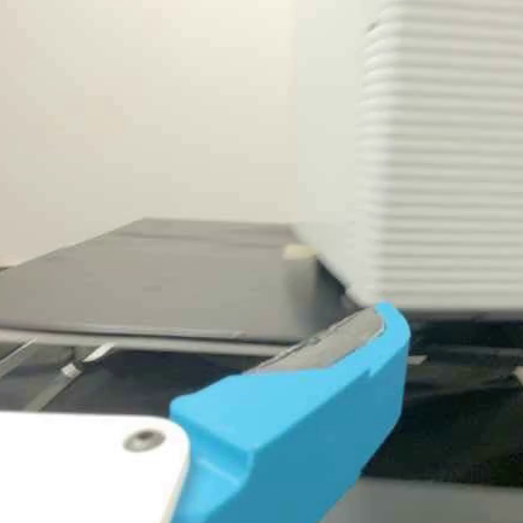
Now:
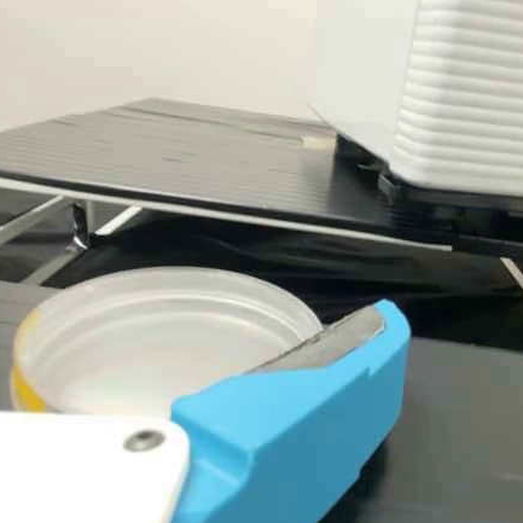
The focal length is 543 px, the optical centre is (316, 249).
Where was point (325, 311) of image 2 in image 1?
hidden
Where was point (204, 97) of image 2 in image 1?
[194, 212]
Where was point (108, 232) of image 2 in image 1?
[96, 357]
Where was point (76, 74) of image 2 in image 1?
[72, 202]
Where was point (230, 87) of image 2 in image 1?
[217, 201]
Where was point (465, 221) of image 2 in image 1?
[435, 331]
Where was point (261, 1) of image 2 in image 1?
[242, 123]
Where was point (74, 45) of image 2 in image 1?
[69, 176]
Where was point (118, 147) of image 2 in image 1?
[103, 281]
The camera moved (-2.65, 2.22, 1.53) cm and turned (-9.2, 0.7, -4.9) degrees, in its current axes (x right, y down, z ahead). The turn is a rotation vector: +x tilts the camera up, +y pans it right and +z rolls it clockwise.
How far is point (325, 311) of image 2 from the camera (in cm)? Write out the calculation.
Match in image 1: hidden, so can't triangulate
Depth ≈ 62.1 cm
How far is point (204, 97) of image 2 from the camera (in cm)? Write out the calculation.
Match in image 1: (194, 212)
Lens distortion: small
Corrected for the turn = (194, 212) rotated by (9.2, -0.7, 4.9) degrees = (191, 112)
Shift in y = 112 - 97 = 15 px
Pixels from centre = 112 - 249 = -137 px
Depth = (focal length · move down - pixels from centre · move ahead) / shift = (543 · 2.22 - (-137) · 1.53) / 15 = (1205.46 - (-209.61)) / 15 = 1415.07 / 15 = 94.3 cm
